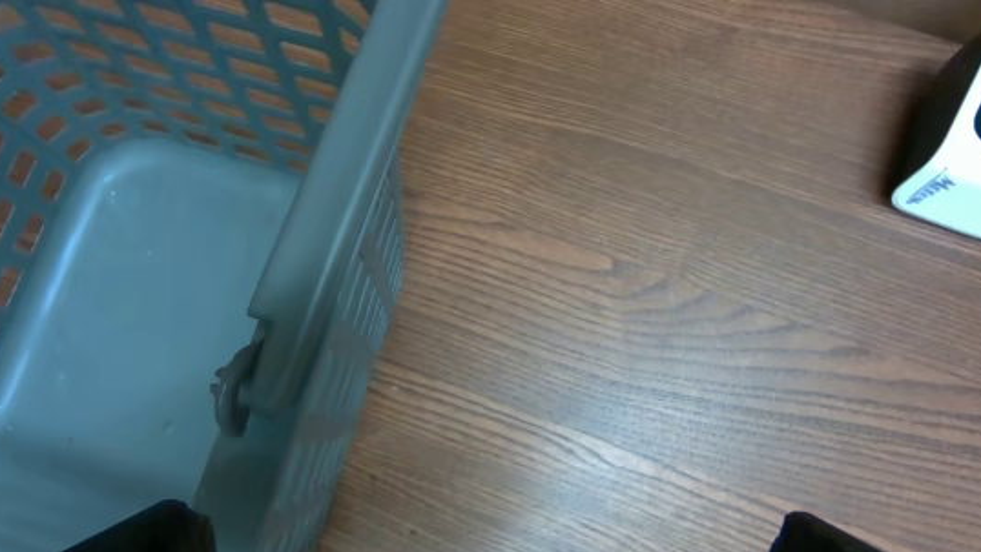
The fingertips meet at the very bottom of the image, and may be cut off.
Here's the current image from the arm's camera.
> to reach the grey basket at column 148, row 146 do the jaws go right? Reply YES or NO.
NO
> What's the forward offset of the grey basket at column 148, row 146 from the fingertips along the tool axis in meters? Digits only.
0.344
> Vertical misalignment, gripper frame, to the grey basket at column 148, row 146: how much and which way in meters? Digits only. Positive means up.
+0.008
